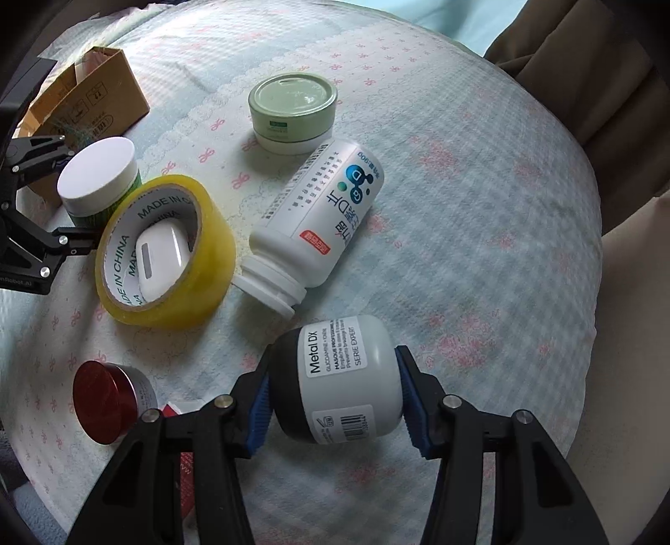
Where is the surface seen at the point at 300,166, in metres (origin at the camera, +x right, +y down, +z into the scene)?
(-0.028, -0.093, 0.181)

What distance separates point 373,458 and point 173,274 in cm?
16.6

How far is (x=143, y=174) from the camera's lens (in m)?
0.168

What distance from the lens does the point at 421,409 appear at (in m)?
0.072

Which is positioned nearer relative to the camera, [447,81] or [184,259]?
[184,259]

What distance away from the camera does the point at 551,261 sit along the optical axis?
17.7 centimetres

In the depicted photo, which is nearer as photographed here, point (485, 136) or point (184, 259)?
point (184, 259)

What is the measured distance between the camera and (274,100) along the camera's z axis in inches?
5.86

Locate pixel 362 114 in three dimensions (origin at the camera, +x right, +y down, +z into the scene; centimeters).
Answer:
(2.5, -15.9, 19.8)

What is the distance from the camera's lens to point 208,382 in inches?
5.32

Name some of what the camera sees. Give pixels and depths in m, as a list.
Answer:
- grey-and-black Metal DX jar (339,378): 0.084 m

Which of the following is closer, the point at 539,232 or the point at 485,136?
the point at 539,232

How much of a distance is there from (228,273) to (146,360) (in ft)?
0.285

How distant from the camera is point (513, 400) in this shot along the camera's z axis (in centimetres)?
14.3

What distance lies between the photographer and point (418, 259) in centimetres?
16.3

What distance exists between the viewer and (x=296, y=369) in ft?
0.290

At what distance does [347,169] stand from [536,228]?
19.3 cm

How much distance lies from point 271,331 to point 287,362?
0.059 metres
